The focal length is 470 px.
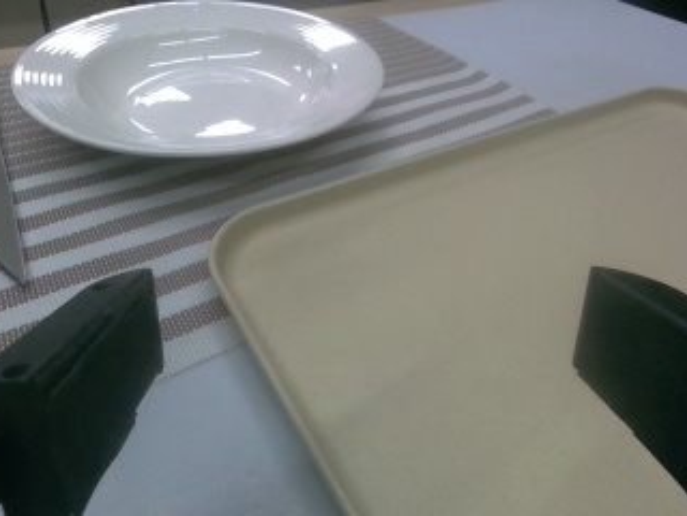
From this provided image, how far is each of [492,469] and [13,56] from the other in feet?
1.55

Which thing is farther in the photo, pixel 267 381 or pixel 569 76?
pixel 569 76

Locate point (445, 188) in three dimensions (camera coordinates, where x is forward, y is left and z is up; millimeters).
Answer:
(258, -56, 38)

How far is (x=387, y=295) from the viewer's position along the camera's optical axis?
0.657 feet

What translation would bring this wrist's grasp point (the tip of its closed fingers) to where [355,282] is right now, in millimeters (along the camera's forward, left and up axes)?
(89, -1, -3)

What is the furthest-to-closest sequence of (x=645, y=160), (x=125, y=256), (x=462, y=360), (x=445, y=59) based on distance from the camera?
(x=445, y=59) → (x=645, y=160) → (x=125, y=256) → (x=462, y=360)

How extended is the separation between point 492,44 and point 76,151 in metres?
0.36

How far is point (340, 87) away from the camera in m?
0.28

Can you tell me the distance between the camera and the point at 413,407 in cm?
16.6

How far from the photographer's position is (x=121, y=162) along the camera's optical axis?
0.25 m

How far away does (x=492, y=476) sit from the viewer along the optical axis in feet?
0.51

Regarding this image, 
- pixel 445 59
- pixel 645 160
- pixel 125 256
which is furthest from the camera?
pixel 445 59

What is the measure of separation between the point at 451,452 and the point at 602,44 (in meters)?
0.45

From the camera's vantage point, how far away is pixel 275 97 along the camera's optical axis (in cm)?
30.8

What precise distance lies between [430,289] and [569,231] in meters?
0.09

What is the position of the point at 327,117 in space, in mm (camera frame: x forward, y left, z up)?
(252, 9, 76)

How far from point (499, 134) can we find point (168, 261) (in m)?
0.20

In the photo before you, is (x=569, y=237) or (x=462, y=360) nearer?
(x=462, y=360)

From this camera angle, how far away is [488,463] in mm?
156

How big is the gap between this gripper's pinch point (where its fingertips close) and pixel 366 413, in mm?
67

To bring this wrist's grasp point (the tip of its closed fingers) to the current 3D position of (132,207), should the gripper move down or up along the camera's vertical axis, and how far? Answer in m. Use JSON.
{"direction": "up", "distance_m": 0.032}

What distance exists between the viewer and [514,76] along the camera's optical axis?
1.244 feet

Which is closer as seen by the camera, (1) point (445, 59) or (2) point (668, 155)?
(2) point (668, 155)

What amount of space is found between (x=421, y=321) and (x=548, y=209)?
11.2 centimetres

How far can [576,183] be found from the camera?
274 mm

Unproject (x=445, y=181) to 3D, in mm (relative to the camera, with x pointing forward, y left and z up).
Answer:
(261, -56, 42)

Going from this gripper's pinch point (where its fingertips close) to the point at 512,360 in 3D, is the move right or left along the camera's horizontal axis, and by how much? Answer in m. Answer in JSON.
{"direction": "right", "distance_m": 0.061}
